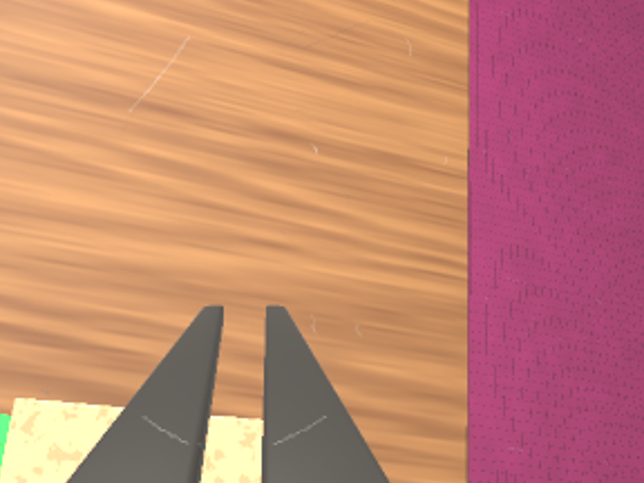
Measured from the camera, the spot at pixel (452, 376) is 312 millimeters away.
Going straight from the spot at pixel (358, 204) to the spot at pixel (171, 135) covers 89 millimeters.
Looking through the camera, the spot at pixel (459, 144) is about 344 millimeters away.
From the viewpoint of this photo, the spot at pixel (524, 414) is 1442 millimeters away.
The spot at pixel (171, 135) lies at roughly 287 millimeters from the camera.
